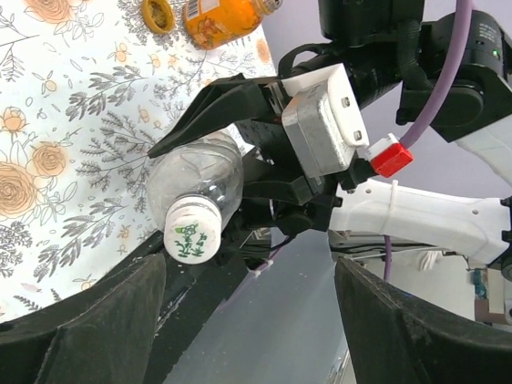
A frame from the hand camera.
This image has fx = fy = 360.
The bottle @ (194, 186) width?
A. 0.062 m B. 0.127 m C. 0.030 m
A.

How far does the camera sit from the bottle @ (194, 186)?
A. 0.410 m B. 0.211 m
B.

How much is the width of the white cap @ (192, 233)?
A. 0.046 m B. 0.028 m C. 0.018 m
B.

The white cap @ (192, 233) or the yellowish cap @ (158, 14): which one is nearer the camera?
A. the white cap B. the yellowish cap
A.

